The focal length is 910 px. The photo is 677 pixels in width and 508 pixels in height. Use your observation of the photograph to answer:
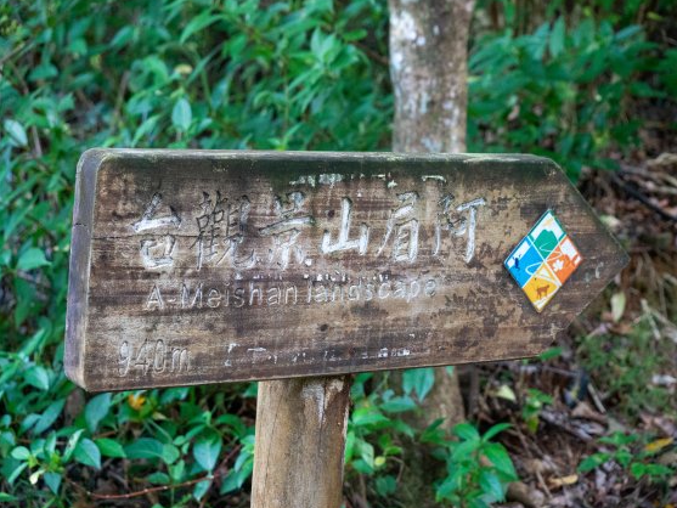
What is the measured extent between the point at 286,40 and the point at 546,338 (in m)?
1.52

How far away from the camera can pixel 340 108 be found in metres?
3.07

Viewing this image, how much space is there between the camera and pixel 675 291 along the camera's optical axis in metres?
3.40

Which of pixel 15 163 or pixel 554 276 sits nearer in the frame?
pixel 554 276

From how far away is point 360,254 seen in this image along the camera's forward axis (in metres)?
1.48

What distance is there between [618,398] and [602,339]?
8.8 inches

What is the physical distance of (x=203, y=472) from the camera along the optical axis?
250cm

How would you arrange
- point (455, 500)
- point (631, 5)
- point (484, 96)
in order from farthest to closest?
1. point (631, 5)
2. point (484, 96)
3. point (455, 500)

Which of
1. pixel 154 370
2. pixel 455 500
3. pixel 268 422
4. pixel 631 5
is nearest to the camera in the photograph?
pixel 154 370

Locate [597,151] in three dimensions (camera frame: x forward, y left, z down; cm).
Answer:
(365, -104, -41)

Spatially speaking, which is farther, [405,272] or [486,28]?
[486,28]

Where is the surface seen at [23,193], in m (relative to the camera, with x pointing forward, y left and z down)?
(2.84, 0.98, -0.19)

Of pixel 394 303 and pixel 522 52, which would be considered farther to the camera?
pixel 522 52

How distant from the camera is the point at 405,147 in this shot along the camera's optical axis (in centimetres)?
273

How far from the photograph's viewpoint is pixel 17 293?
270cm

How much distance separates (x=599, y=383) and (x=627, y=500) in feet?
2.06

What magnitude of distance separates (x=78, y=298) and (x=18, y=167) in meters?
1.61

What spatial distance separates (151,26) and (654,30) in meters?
2.22

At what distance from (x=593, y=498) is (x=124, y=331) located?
181cm

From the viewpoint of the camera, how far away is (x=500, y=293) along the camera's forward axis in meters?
1.62

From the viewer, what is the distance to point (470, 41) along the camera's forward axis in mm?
4235

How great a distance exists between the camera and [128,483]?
2539 mm

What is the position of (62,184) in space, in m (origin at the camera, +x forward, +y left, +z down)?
(2.72, 0.82, -0.21)
